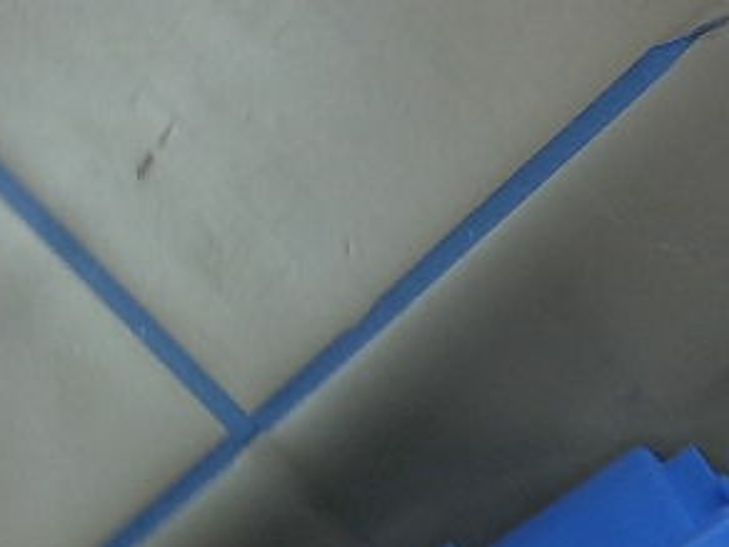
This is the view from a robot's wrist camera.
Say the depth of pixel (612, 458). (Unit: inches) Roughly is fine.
Looks like 16 in.
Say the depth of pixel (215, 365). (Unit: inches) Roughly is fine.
Looks like 17 in.
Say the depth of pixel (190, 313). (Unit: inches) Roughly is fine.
Looks like 17 in.
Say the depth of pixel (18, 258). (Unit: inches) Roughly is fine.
Looks like 17 in.
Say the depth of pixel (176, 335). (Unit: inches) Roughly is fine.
Looks like 17 in.
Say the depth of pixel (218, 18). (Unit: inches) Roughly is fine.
Looks like 16 in.
